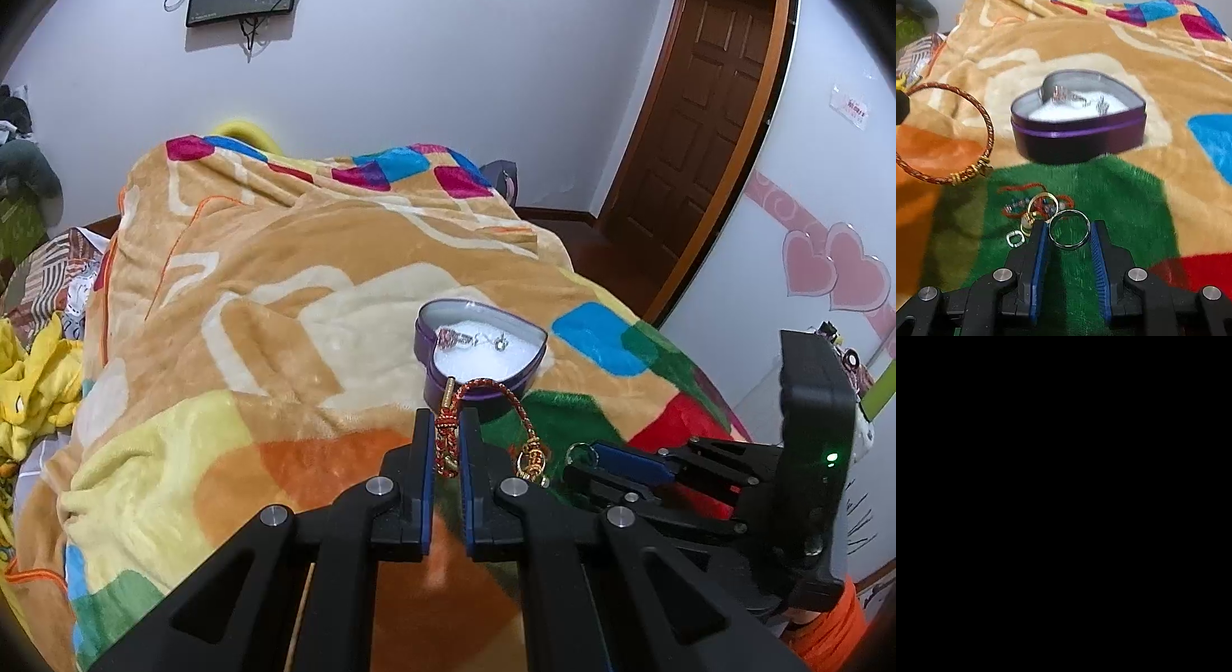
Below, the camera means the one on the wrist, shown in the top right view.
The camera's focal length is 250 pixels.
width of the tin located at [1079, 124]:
9.8 cm
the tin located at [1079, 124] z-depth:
15.8 cm
